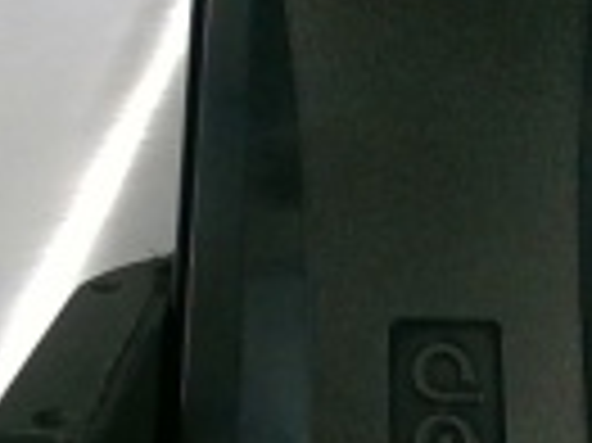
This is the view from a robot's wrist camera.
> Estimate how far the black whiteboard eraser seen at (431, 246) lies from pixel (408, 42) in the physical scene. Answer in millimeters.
approximately 19 mm
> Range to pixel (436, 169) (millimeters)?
approximately 83 mm
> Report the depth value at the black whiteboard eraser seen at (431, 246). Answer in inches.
approximately 3.2 in
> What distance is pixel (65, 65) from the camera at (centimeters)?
approximately 13.2 cm
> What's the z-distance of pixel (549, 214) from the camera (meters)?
approximately 0.081 m
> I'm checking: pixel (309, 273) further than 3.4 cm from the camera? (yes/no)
yes
